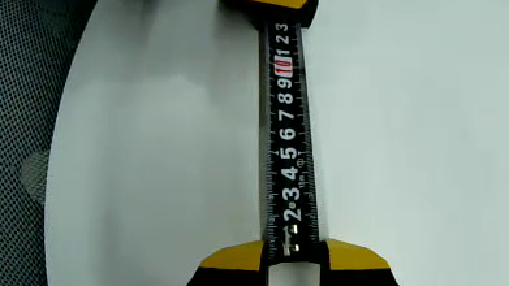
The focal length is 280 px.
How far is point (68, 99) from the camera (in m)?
0.155
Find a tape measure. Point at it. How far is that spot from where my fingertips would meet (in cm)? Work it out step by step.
Where the fingertips would meet: at (303, 229), depth ≈ 12.5 cm
Tape measure: at (293, 238), depth ≈ 10.5 cm
Forward = object depth − fingertip depth = 10.5 − 12.5 = -2.0 cm
Right of the fingertips ≈ -0.5 cm
Down from the fingertips ≈ -0.6 cm
Straight-line distance = √(forward² + right² + down²) = √((-2.0)² + (-0.5)² + (-0.6)²) = 2.1 cm
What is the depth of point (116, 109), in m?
0.152
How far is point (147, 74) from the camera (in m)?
0.163
